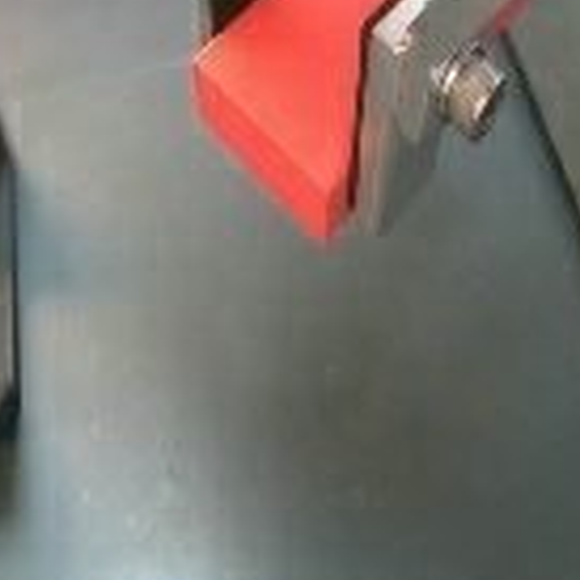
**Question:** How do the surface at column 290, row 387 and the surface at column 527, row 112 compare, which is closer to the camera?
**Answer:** surface at column 290, row 387

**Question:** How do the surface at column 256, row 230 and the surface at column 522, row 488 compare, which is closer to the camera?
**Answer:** surface at column 522, row 488

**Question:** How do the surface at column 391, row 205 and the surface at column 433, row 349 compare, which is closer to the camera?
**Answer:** surface at column 391, row 205

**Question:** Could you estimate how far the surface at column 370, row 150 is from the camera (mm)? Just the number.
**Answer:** 120

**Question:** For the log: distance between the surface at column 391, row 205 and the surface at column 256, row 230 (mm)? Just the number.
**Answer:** 123

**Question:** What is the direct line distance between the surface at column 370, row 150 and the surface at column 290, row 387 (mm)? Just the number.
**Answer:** 114

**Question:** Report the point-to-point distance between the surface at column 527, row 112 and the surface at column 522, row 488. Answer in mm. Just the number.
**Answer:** 120

